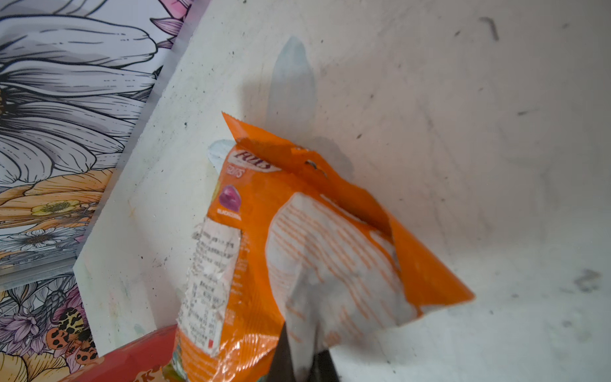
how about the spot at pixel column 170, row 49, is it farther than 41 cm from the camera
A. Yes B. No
B
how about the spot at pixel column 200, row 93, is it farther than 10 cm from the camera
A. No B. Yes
B
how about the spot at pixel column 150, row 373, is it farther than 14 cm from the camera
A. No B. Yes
B
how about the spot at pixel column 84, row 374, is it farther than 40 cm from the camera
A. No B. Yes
A
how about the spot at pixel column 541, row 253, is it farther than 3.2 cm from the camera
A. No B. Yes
B
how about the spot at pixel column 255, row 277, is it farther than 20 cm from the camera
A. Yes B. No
B
